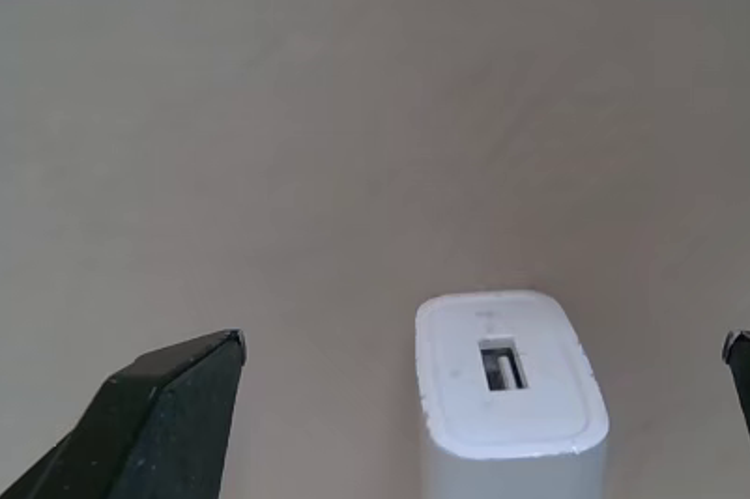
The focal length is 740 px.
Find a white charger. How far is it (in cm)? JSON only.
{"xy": [517, 427], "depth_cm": 9.9}
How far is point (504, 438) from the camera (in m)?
0.098
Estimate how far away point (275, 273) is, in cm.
12.5
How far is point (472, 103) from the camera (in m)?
0.111
